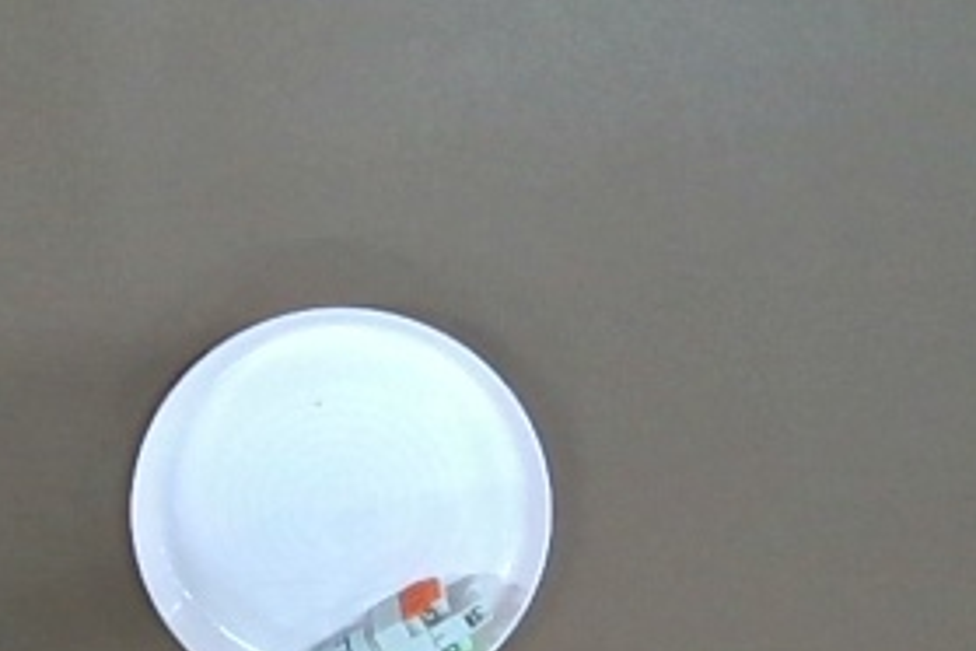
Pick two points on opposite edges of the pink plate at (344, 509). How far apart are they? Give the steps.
Real size: about 18.6 cm
Edge pixels: (131, 512), (550, 512)
Apparent size = 550 - 131 = 419 px
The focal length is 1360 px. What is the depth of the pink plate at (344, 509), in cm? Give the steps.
Depth = focal length * real size / apparent size = 1360 * 18.6 / 419 = 60.4 cm
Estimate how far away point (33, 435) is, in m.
0.607
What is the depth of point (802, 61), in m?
0.572
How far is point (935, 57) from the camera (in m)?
0.571
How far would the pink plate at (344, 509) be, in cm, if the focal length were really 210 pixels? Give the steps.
Depth = focal length * real size / apparent size = 210 * 18.6 / 419 = 9.3 cm
